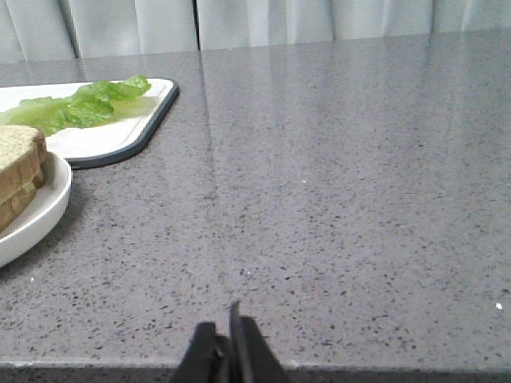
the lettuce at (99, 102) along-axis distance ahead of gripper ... 36.7 cm
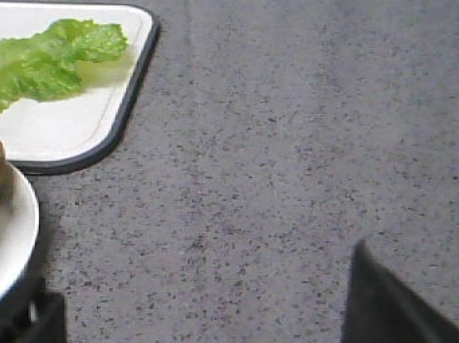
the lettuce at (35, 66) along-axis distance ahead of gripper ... 39.1 cm
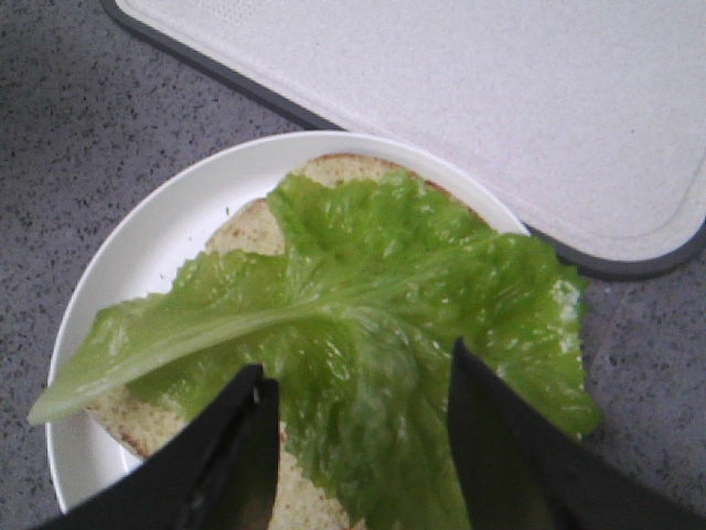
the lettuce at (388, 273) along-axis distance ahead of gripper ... 7.2 cm
